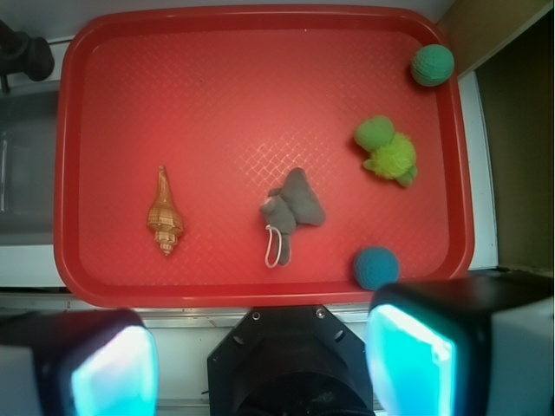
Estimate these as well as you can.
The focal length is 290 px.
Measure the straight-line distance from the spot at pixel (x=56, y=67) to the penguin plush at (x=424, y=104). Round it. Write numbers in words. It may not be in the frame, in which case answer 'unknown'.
unknown

Do you have the green plush in sight? Write 1 for yes and 0 for no.
1

Is a grey plush toy visible? Write 1 for yes and 0 for no.
1

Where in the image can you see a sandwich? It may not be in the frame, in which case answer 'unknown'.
unknown

Please verify whether the lens is less than 5.7 inches from the spot at pixel (x=115, y=65). Write 1 for yes and 0 for no.
0

Find the red tray and give the pixel. It may not be in the frame, in which case answer 'unknown'.
(x=260, y=51)

Compute the depth of the spot at pixel (x=299, y=286) in camera coordinates. Round it. Write numbers in words.
eleven inches

